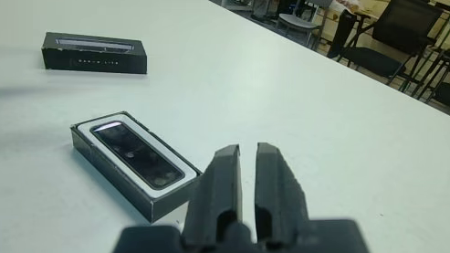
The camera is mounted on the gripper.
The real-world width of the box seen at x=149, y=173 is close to 5 cm.
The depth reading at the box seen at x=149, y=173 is 20 cm.
